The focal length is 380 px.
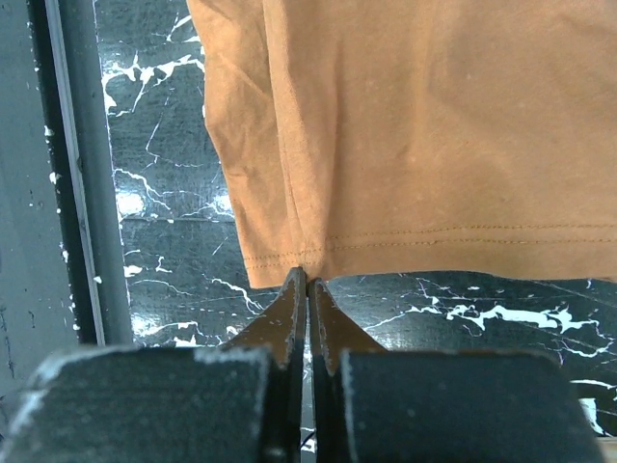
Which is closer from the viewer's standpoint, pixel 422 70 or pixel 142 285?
pixel 422 70

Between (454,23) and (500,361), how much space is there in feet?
0.45

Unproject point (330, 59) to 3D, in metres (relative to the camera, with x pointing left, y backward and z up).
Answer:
(-0.007, -0.137, 0.064)

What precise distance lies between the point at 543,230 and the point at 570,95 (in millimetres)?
48

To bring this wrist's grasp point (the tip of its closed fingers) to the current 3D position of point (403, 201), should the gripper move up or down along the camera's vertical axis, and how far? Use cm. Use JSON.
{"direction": "up", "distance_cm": 3.3}

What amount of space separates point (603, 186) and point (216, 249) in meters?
0.18

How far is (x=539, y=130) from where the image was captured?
0.443ft

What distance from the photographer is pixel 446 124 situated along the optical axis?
0.14 meters

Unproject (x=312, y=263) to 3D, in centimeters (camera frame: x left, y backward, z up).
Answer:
(0.0, -14.6, -1.1)

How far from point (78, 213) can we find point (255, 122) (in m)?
0.15

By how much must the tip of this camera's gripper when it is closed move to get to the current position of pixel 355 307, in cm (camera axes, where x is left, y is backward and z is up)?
(-2.5, -5.3, -1.9)

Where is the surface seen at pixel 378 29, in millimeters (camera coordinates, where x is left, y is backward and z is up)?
(-24, -136, 75)

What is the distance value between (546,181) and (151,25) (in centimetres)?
20.5

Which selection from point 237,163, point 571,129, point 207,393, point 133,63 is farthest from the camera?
point 133,63

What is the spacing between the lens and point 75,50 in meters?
0.22

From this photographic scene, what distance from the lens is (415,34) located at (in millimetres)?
135

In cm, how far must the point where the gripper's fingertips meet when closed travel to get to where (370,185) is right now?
4.6

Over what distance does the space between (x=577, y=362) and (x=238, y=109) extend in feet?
0.50

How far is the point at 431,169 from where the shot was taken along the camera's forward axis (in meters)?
0.14

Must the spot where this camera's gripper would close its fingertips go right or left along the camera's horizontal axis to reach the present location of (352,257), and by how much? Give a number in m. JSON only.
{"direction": "right", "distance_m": 0.018}

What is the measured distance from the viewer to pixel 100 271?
9.74 inches

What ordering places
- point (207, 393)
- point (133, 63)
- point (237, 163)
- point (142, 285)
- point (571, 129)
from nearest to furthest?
point (207, 393) < point (571, 129) < point (237, 163) < point (133, 63) < point (142, 285)

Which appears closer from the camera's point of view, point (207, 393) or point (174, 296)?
point (207, 393)

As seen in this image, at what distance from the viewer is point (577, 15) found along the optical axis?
0.13 m

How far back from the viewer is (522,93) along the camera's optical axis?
0.13m

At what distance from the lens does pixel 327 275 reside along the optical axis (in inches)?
6.07
